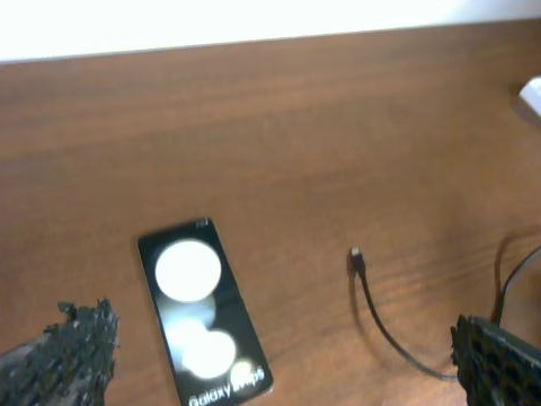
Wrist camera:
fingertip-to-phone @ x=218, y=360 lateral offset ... Left 5.9 centimeters
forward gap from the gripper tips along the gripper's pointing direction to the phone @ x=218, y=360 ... 13.7 centimeters
